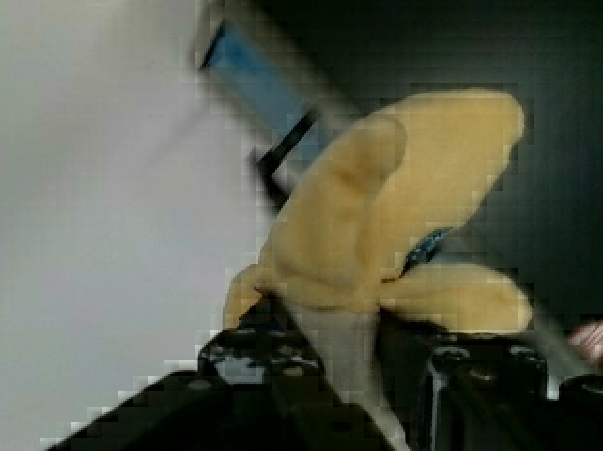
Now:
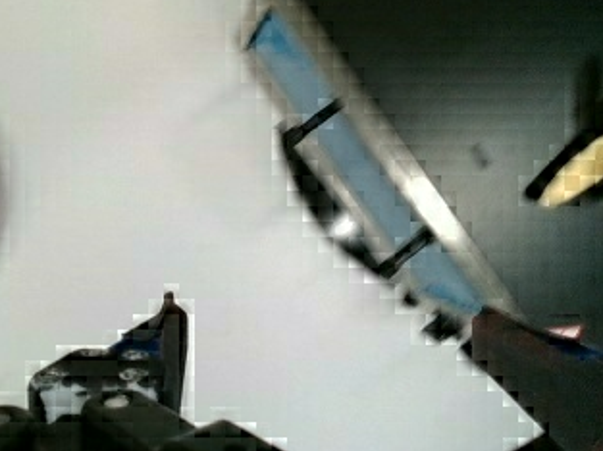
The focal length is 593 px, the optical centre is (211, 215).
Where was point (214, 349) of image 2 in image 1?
hidden
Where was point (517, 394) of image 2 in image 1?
on the gripper
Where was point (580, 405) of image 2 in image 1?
on the gripper
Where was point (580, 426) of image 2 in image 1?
on the gripper
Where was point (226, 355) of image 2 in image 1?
hidden
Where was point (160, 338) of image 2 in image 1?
on the gripper
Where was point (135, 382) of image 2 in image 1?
on the gripper
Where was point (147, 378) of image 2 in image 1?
on the gripper
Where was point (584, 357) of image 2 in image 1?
on the gripper
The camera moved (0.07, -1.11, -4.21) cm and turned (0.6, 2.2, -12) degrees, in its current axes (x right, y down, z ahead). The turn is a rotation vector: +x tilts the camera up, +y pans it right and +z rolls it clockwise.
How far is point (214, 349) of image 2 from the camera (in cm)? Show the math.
Same point in image 1: hidden, so can't triangulate
Estimated depth: about 58.3 cm
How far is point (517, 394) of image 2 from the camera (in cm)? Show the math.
Same point in image 1: it moves with the camera, so can't triangulate
Estimated depth: about 14.8 cm
